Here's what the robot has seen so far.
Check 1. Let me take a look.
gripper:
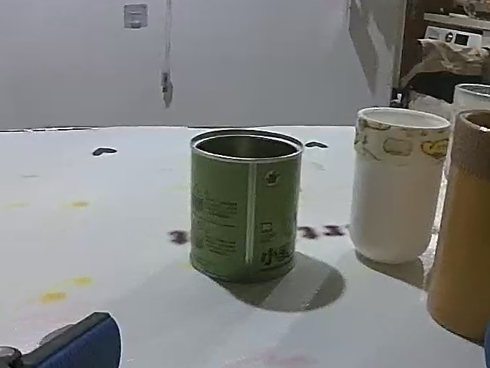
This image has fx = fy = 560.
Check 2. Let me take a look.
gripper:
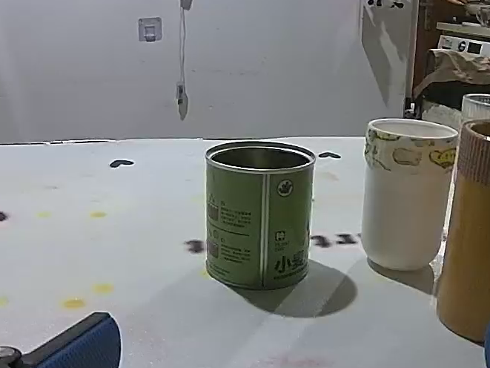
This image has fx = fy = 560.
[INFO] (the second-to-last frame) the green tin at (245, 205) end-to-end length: 102 mm
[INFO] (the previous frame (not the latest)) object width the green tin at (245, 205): 68 mm
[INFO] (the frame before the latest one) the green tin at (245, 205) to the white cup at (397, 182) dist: 100 mm
